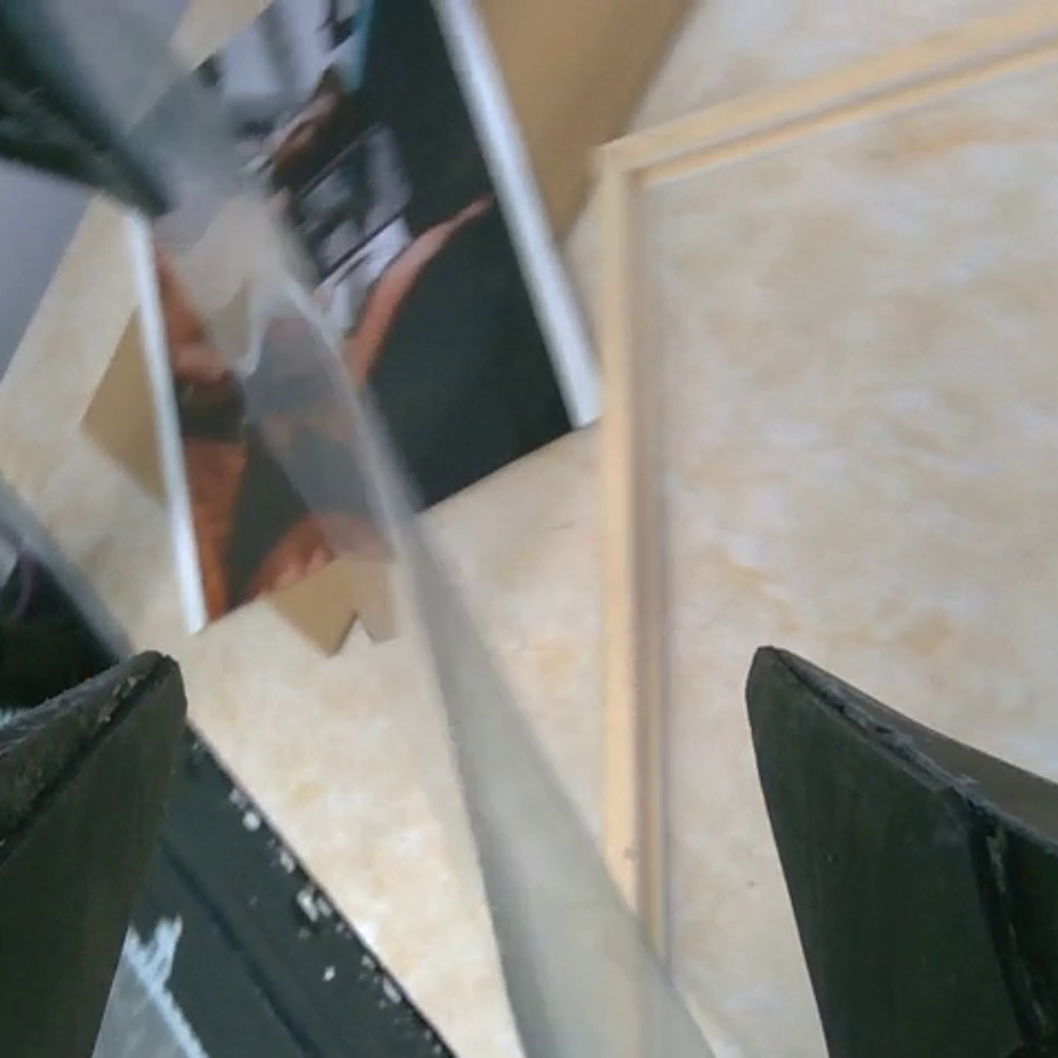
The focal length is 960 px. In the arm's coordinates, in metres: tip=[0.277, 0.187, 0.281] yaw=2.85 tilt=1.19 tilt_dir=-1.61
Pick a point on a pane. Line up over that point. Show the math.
Pane: pixel (1037, 320)
Where the gripper would land: (838, 736)
Error right in the picture ≈ 0.087 m
Error up in the picture ≈ 0.151 m
Picture right, in the arm's axes = (cos(yaw), sin(yaw)) = (cos(2.85), sin(2.85)) = (-0.958, 0.287)
Picture up, in the arm's axes = (-sin(yaw), cos(yaw)) = (-0.287, -0.958)
Move = error right × picture right + error up × picture up = 0.087 × (-0.958, 0.287) + 0.151 × (-0.287, -0.958) = (-0.127, -0.120) m
Goal = tip + move = (0.277, 0.187) + (-0.127, -0.120) = (0.150, 0.067) m
Distance to move = √((-0.127)² + (-0.120)²) = 0.175 m
Already lined up (within 0.02 m)? 0.175 ≥ 0.02, so no
